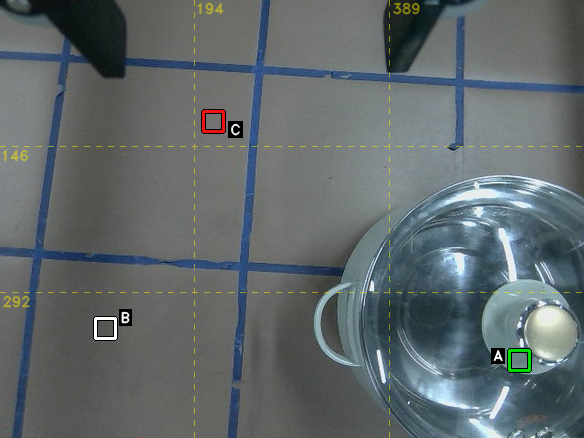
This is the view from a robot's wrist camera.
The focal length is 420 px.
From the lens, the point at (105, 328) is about 46.8 cm away.
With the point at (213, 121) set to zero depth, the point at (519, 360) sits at -20.0 cm.
